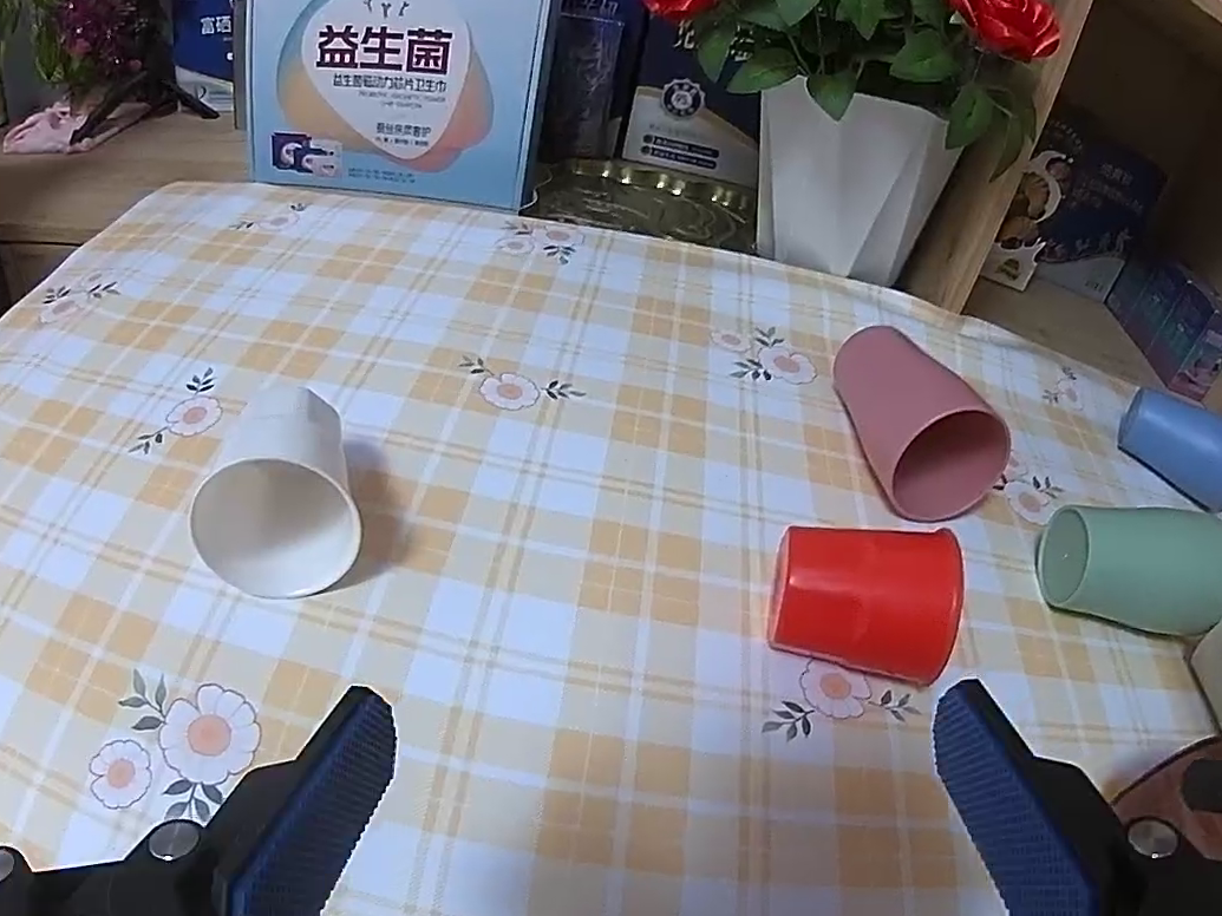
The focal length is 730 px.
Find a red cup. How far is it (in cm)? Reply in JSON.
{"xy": [867, 589], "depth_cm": 25.5}
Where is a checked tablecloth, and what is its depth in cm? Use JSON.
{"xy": [548, 436], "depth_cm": 35.3}
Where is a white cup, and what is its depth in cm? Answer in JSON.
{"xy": [276, 495], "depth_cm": 24.5}
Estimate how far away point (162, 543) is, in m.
0.255
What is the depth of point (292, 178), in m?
0.565
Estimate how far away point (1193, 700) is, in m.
0.313
